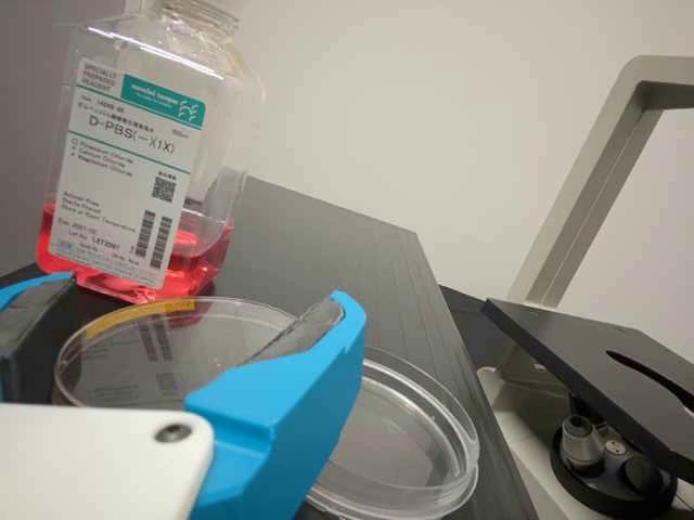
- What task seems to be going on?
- Handling a petri dish in a lab
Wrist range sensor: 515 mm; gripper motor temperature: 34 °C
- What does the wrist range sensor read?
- The wrist range sensor reads 515 mm.
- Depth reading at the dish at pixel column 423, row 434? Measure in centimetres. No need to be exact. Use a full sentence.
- In camera coordinates, the dish at pixel column 423, row 434 has a depth of 19 centimetres.
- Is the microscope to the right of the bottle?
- Yes, the microscope is to the right of the bottle.
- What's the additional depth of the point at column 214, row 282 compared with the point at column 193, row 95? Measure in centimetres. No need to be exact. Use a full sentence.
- Subtracting the depth of the point at column 193, row 95 from that of the point at column 214, row 282 gives 5 centimetres.
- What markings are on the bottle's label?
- Printed text, barcodes and a QR code
